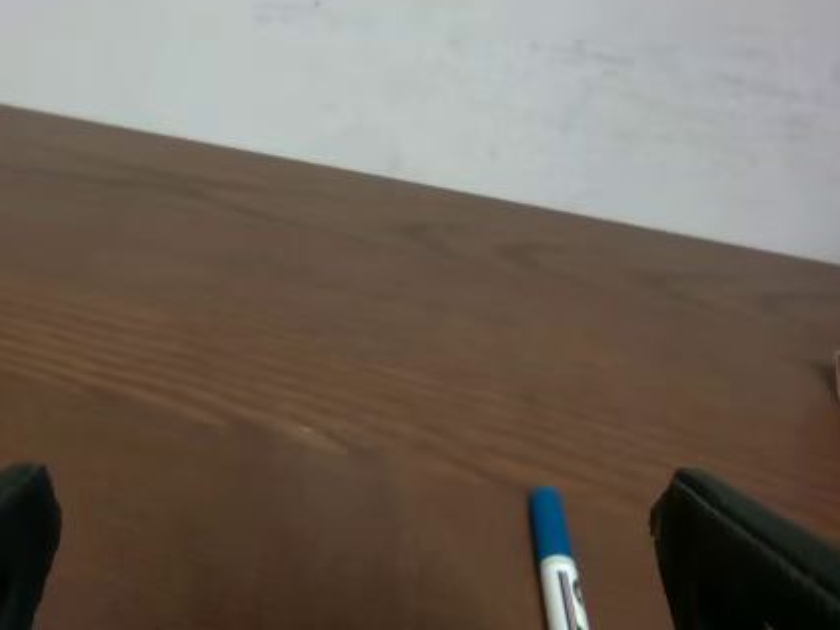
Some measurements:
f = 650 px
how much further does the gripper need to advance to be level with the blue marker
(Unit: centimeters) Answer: 10.4 centimetres
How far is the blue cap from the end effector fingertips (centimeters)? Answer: 21.7 centimetres
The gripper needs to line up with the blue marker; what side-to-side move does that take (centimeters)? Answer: 8.4 centimetres right
